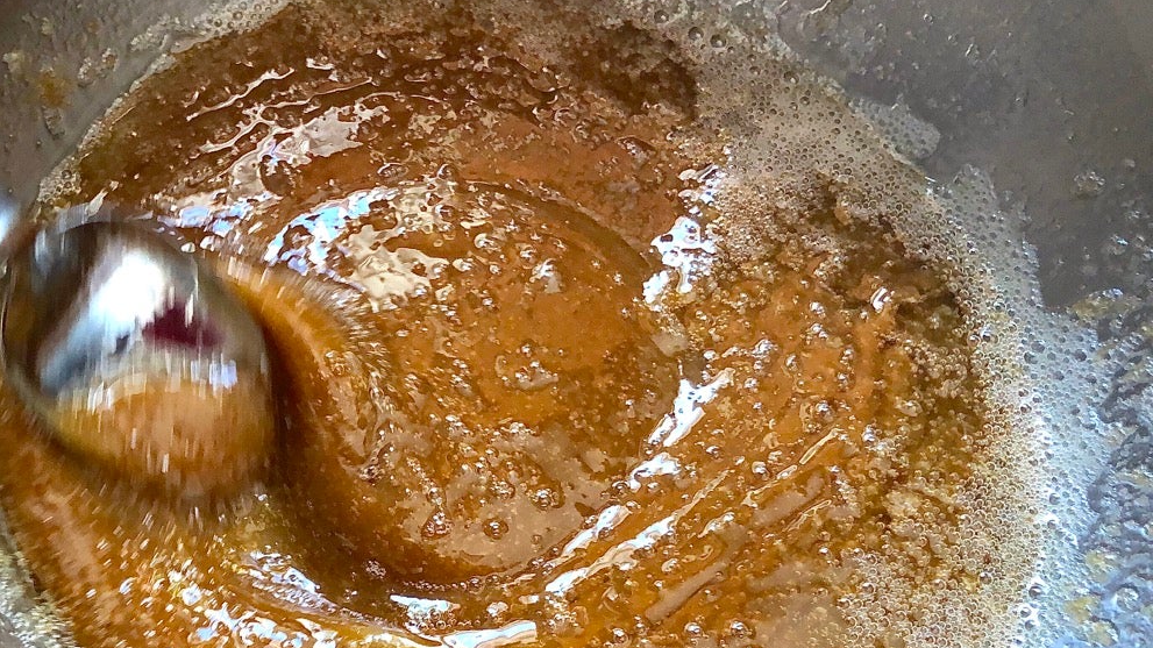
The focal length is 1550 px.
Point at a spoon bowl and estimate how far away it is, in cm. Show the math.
Location: (135, 355)
Edge pixels: (23, 240), (255, 477)
Span in the image = √((255 − 23)² + (477 − 240)²) = 332 px
Actual span ≈ 6.0 cm
Distance = focal length × actual span / span in the image = 1550 × 6.0 / 332 = 28.0 cm
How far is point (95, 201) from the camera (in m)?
0.314
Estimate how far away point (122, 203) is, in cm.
31.5
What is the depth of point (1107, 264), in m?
0.313
